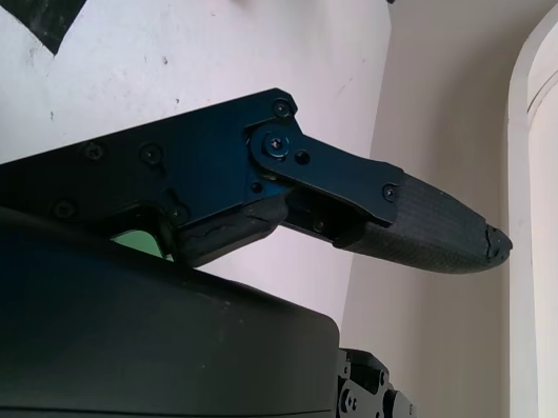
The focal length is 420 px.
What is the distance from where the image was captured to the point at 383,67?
0.912 meters

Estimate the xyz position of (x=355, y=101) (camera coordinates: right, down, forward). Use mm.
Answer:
(129, -180, 693)

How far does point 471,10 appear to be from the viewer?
92.8 centimetres

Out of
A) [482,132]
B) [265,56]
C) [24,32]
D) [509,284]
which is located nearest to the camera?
[24,32]

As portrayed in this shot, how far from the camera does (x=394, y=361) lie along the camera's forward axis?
2.176 feet

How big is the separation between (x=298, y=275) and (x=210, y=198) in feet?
1.378

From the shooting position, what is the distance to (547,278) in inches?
25.47

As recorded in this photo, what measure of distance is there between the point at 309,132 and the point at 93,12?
312 millimetres

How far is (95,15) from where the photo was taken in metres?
0.220

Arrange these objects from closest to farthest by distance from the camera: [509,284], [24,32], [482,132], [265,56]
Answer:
[24,32]
[265,56]
[509,284]
[482,132]

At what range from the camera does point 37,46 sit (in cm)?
19.2

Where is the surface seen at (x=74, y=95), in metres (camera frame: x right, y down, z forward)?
(-0.101, -0.056, 0.210)

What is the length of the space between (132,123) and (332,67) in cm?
39.1

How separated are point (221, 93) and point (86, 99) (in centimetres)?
12.9

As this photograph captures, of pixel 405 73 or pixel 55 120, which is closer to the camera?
pixel 55 120

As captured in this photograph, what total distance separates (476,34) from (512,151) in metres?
0.397

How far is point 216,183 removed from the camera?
84 mm

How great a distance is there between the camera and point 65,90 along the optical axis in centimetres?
20.6

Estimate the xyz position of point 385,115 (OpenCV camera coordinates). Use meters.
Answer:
(0.232, -0.203, 0.890)

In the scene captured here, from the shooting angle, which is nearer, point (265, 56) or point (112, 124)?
point (112, 124)

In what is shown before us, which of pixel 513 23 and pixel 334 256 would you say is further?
pixel 513 23

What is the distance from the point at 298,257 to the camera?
491 millimetres

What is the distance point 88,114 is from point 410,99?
79.9cm
